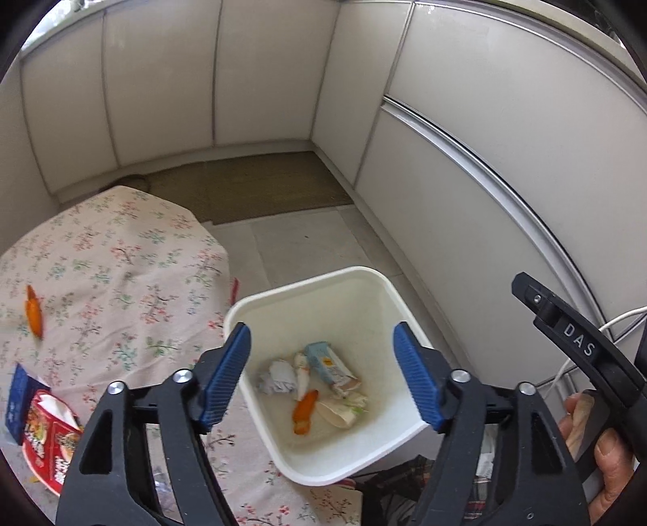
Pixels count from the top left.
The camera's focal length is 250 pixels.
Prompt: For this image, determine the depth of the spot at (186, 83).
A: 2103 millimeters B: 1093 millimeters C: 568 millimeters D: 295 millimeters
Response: C

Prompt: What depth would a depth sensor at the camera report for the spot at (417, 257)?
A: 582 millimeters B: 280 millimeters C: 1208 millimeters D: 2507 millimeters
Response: A

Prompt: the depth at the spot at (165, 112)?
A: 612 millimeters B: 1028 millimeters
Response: A

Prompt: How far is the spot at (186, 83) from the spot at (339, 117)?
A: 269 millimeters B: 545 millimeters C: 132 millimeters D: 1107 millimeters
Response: B

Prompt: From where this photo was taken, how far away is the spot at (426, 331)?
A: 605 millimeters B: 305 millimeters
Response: A

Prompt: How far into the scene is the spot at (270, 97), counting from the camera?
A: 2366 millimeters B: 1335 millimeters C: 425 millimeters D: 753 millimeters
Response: D

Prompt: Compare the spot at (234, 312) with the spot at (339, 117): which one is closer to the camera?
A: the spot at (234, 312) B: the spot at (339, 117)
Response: A

